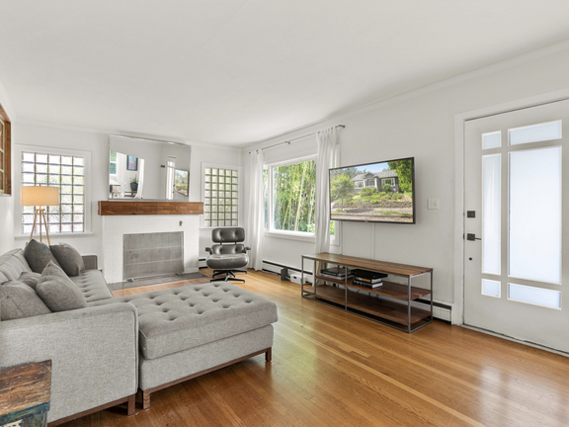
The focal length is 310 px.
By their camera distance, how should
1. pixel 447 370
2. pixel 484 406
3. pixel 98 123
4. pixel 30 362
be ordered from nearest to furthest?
pixel 30 362, pixel 484 406, pixel 447 370, pixel 98 123

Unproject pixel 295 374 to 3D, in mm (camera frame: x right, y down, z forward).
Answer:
(80, 1140, 2215)

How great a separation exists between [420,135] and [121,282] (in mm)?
4831

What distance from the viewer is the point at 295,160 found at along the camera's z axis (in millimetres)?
5196

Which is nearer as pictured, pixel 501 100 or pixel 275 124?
pixel 501 100

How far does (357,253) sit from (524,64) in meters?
2.51

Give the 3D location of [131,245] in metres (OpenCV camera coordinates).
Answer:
(-2.58, 0.54, 5.26)

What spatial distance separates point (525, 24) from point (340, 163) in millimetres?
2394

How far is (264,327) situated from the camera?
7.76ft

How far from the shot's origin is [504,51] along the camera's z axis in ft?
8.40

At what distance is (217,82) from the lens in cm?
324

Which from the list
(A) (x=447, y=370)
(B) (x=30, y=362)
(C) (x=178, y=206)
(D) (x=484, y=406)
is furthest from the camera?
(C) (x=178, y=206)

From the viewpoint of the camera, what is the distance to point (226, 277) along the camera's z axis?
5075 millimetres

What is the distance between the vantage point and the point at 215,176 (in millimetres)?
6362

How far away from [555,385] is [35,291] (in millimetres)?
3232

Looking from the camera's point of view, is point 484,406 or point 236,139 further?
point 236,139

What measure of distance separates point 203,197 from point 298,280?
104 inches

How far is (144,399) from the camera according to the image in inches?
71.7

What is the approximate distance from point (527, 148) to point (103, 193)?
5.59m

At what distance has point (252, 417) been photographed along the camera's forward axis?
5.75 feet

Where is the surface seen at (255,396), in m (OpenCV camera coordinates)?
(-0.18, 1.14, 1.95)

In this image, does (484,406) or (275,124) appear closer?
(484,406)

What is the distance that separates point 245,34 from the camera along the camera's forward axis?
92.2 inches
